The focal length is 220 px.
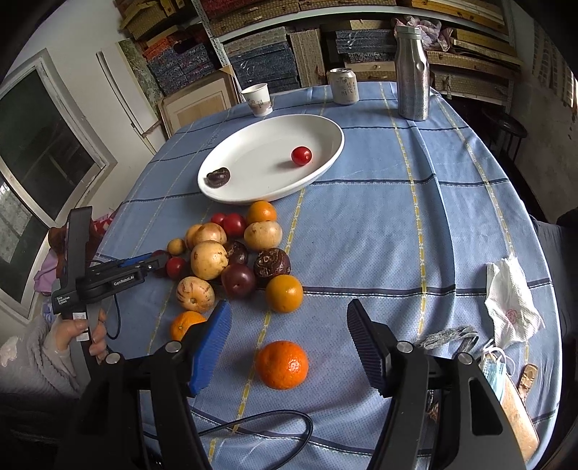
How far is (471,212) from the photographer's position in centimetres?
21.8

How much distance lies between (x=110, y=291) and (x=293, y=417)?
0.724 feet

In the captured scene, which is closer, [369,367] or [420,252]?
[369,367]

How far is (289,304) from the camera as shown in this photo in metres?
0.203

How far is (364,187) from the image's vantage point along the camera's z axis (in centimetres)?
28.8

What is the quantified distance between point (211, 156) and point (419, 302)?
1.358ft

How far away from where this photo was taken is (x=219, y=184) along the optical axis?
346mm

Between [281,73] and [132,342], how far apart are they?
4.862 feet

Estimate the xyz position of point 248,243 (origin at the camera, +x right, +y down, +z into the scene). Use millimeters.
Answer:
(-48, -4, 251)

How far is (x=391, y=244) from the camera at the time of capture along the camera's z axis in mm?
232

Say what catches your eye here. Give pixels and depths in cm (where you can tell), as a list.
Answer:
- drink can [343,86]: 40.4 cm
- crumpled tissue [509,300]
- paper cup [257,99]: 47.4 cm
- plate [317,170]
- lone orange tangerine [282,364]: 16.0 cm
- metal bottle [412,71]

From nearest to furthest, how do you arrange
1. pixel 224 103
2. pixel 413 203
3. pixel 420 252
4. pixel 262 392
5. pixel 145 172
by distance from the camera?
pixel 262 392
pixel 420 252
pixel 413 203
pixel 145 172
pixel 224 103

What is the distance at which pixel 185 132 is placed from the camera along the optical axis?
2.090ft

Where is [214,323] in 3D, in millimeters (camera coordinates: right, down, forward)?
(-35, 36, 95)

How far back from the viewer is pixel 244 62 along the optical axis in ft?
3.334

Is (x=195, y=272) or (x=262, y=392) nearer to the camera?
(x=262, y=392)

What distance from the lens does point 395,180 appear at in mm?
281

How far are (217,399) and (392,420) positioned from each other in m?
0.209
